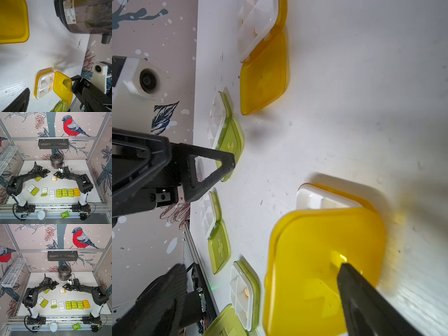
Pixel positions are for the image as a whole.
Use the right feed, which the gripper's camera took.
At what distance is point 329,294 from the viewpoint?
0.337 ft

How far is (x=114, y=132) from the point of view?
0.12 metres

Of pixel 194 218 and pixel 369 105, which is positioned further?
pixel 194 218

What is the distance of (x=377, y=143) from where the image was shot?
5.22 inches

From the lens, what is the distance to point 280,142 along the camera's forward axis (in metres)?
0.22

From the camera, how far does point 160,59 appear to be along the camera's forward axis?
530 millimetres

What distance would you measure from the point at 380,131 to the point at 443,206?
0.168 ft

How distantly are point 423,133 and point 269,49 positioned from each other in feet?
0.61

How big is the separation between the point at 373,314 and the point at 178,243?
2.628 feet

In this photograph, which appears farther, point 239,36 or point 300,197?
point 239,36

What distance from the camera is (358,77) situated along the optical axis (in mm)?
141

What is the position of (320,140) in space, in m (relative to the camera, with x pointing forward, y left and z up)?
(0.170, -0.035, 0.023)

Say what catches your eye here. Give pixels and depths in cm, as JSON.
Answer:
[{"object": "embossed cross", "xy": [220, 251], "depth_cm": 37.9}]

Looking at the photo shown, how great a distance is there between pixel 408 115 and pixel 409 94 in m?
0.01

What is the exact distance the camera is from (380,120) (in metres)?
0.13

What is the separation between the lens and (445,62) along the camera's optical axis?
10.5 centimetres

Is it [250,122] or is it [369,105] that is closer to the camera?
[369,105]

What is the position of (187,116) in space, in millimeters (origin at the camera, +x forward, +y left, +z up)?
(613, 317, 164)
